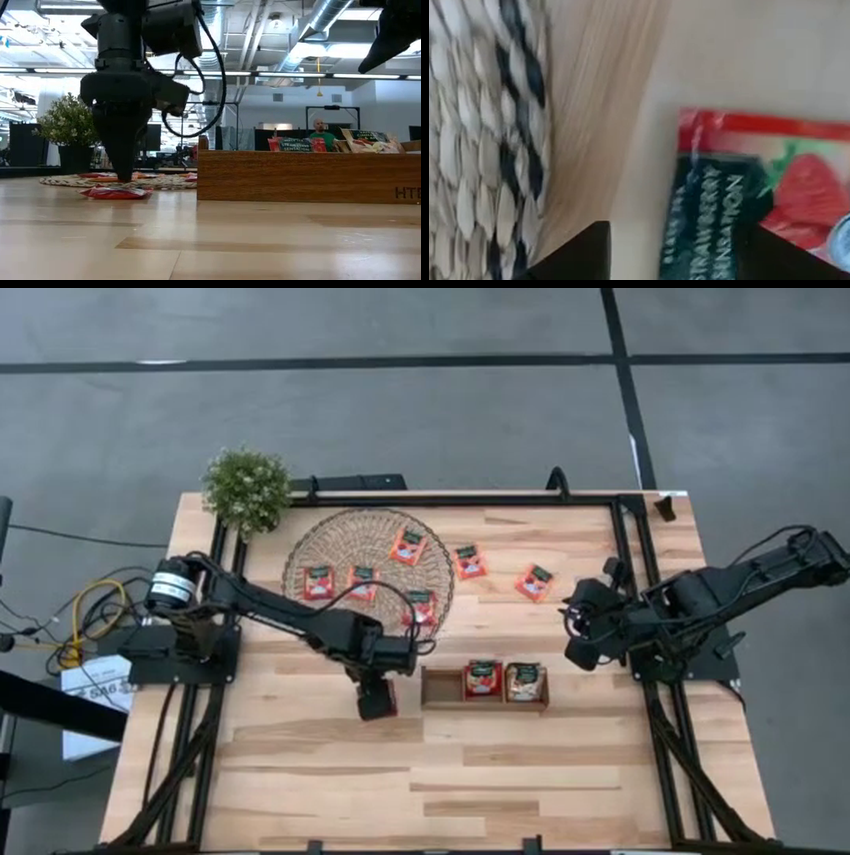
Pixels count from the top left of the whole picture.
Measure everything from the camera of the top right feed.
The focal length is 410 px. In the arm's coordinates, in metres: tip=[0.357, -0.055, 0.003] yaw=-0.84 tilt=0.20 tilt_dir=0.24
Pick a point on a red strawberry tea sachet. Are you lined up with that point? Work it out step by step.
Red strawberry tea sachet: at (799, 209)
Spot straight below the gripper: (670, 231)
Offset right in the picture ≈ 0.036 m
Offset up in the picture ≈ 0.006 m
Picture right, in the arm's axes = (cos(yaw), sin(yaw)) = (cos(-0.84), sin(-0.84)) = (0.667, -0.745)
Picture up, in the arm's axes = (-sin(yaw), cos(yaw)) = (0.745, 0.667)
Move = offset right × picture right + offset up × picture up = 0.036 × (0.667, -0.745) + 0.006 × (0.745, 0.667) = (0.028, -0.023) m
Target = tip + move = (0.357, -0.055) + (0.028, -0.023) = (0.385, -0.078) m
Length of the move = √(0.028² + (-0.023)²) = 0.036 m
Lined up (within 0.02 m)? 0.036 ≥ 0.02, so no
